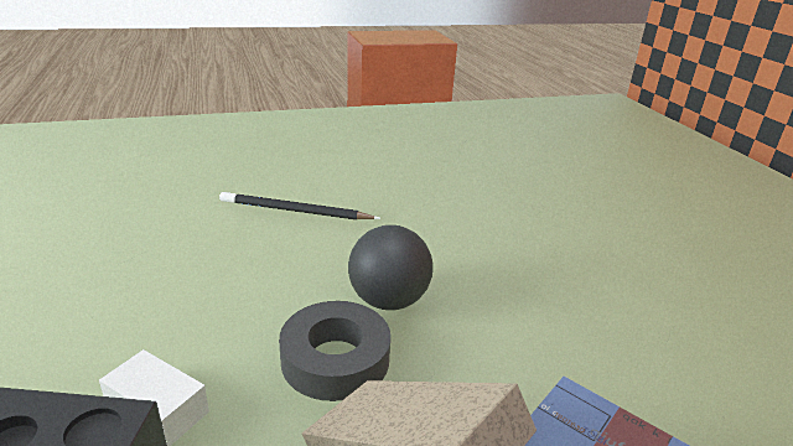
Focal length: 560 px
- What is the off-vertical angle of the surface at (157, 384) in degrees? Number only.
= 90
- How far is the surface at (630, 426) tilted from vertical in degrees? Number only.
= 90
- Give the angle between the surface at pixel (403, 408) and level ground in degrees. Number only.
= 35
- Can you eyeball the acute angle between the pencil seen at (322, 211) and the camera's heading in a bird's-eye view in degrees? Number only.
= 81
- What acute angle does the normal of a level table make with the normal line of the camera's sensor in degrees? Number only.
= 60
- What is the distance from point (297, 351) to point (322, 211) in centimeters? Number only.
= 18.6
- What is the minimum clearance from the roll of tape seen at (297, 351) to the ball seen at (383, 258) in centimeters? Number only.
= 0.7
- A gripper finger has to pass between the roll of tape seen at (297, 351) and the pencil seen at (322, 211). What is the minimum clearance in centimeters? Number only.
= 13.3
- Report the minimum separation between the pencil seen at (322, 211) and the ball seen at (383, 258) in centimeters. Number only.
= 8.2
